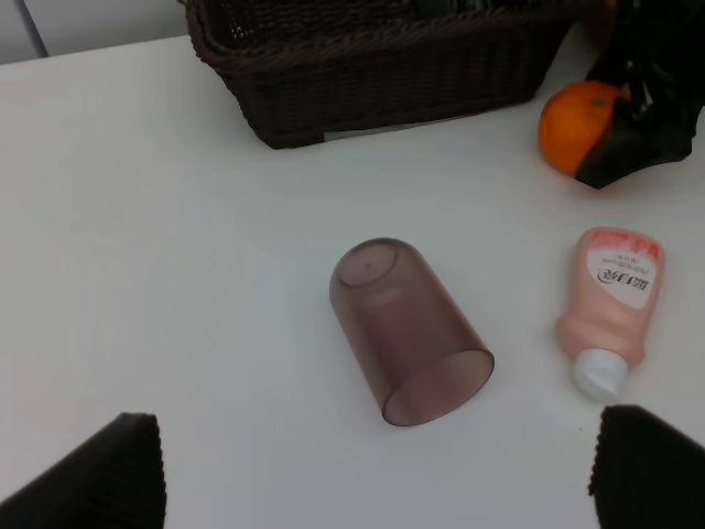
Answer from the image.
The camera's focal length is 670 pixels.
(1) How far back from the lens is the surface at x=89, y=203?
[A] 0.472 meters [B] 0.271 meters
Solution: [A] 0.472 meters
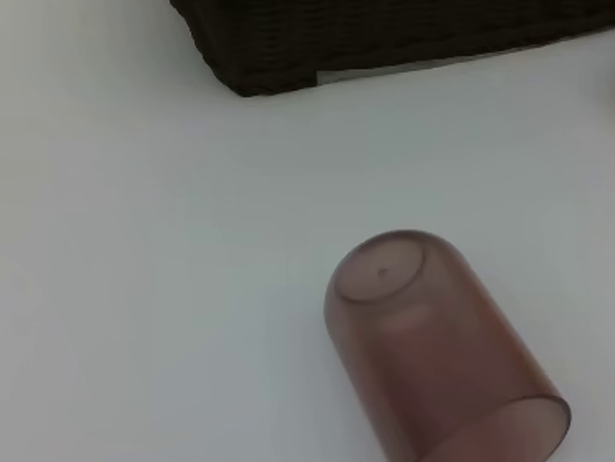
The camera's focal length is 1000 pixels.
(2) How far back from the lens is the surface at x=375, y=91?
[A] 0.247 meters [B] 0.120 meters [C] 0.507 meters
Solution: [C] 0.507 meters
